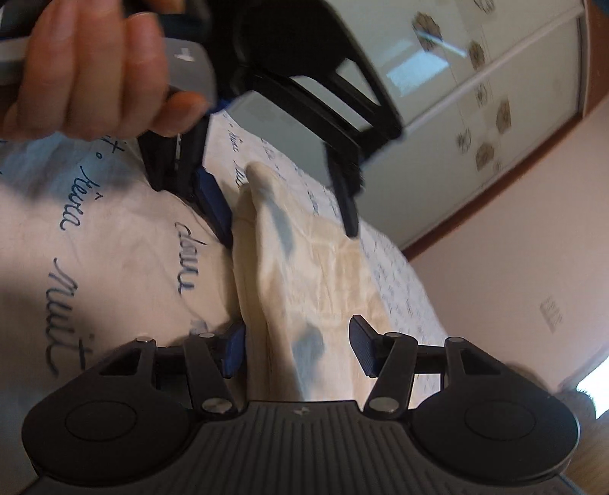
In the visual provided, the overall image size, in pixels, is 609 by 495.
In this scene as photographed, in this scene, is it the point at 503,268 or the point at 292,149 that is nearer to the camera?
the point at 292,149

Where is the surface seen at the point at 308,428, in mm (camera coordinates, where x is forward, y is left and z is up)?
(51, -1, -36)

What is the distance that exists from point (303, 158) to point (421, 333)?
0.630 meters

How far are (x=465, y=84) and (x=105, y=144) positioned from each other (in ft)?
3.654

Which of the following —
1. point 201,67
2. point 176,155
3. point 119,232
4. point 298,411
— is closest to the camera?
point 298,411

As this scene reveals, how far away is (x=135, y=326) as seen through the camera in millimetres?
102

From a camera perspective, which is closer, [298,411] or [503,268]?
[298,411]

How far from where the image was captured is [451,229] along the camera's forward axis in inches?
60.53

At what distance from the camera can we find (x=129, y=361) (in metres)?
0.073

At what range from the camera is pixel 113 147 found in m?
0.139

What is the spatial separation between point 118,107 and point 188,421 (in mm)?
90

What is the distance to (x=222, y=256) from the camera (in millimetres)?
170

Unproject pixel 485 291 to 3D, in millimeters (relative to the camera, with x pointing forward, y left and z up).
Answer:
(1335, -1016, -196)

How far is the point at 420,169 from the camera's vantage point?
3.653 feet

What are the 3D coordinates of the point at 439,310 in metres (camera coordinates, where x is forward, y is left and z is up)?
(1.468, -0.784, -0.314)

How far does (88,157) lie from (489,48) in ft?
3.896

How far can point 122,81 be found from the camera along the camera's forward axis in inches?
2.39

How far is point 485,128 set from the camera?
100.9 cm

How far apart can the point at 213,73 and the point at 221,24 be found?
2.4 cm

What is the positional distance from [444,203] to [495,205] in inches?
14.87

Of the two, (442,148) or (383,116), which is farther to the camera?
(442,148)

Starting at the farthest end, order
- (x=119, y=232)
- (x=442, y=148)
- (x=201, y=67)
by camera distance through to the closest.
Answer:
(x=442, y=148) > (x=119, y=232) > (x=201, y=67)

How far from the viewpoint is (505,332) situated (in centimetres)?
119.2
